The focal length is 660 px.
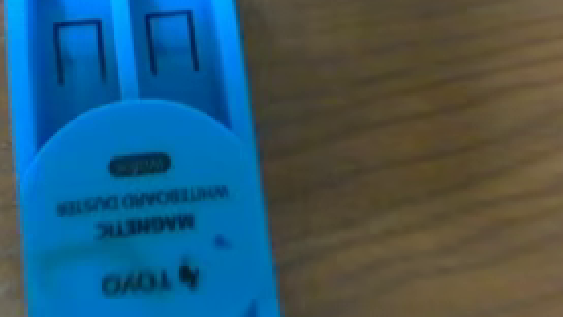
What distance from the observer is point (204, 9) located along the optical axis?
6.13 inches

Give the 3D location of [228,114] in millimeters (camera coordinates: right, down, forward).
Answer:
(-12, -10, 148)

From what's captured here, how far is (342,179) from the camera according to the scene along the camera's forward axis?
0.564 feet

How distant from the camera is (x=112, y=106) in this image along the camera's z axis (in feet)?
0.446

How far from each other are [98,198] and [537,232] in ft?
0.373

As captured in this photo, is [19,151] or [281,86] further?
[281,86]

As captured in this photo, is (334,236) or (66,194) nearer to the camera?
(66,194)

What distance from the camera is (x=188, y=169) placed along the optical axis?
0.136 m

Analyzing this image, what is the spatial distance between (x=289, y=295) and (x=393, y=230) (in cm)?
3.1

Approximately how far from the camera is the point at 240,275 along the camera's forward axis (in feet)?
0.442

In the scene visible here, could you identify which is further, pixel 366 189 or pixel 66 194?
pixel 366 189

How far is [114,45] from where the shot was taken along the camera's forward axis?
150 millimetres

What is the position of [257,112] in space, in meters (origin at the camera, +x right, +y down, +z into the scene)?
(-0.007, -0.012, 0.171)

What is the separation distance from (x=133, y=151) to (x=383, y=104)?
0.072m

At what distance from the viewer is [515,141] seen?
0.183 metres

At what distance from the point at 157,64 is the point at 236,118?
2.4cm

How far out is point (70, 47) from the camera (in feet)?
0.494
